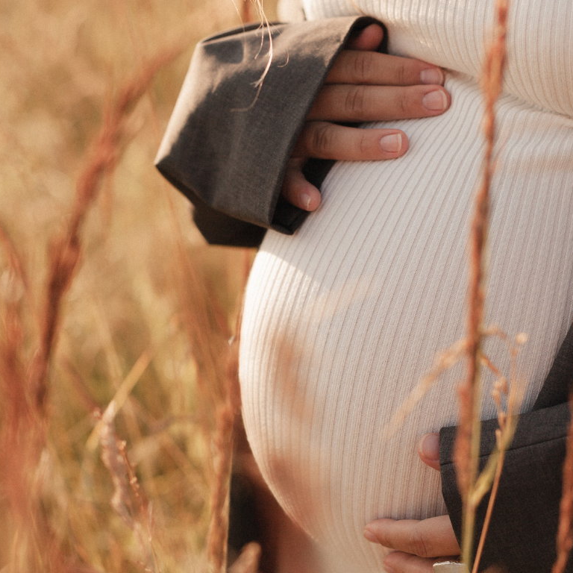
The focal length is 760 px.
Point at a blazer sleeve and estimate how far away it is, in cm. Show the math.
Position in the image: (248, 124)
Opposite edges: (203, 232), (292, 24)
Span in the image = √((292 − 203)² + (232 − 24)²) = 226 px
True span ≈ 11.8 cm
Depth = focal length × true span ÷ span in the image = 760 × 11.8 ÷ 226 = 39.7 cm
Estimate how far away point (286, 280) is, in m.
0.387
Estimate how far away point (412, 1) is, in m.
0.374
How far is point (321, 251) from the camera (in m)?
0.381
